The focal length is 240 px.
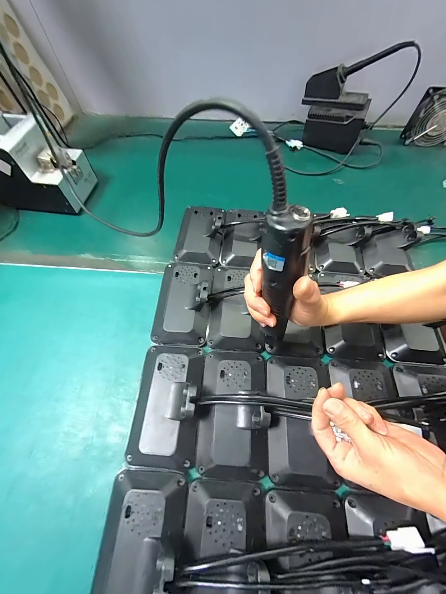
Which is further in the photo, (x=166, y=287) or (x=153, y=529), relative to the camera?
(x=166, y=287)

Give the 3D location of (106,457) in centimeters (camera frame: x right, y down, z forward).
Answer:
(-15.4, 21.3, 31.1)

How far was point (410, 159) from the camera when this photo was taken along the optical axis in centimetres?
64.0

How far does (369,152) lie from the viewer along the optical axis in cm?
63.7

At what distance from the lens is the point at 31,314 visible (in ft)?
1.328

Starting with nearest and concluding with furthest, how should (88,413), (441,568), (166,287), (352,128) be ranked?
(441,568)
(88,413)
(166,287)
(352,128)

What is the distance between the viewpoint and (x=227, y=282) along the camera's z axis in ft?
1.367

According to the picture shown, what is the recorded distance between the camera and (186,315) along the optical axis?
38.7cm

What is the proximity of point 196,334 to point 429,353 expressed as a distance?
359mm

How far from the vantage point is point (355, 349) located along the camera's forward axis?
372mm

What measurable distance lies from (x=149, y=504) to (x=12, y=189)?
640mm

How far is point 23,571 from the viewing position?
0.270 m

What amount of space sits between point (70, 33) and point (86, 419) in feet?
2.926

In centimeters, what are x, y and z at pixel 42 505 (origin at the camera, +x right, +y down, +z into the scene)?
(-22.6, 26.1, 29.5)

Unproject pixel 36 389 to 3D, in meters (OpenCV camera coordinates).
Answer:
(-0.282, 0.140, 0.356)

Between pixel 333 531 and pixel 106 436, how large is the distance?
301 millimetres

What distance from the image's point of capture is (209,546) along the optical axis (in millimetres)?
254

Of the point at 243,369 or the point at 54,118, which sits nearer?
the point at 243,369

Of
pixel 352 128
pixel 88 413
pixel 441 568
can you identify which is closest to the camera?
pixel 441 568

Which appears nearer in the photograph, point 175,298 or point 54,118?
point 175,298

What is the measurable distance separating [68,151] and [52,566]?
2.254ft

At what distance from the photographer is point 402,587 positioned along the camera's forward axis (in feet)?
0.751

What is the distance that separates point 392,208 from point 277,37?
0.480 metres
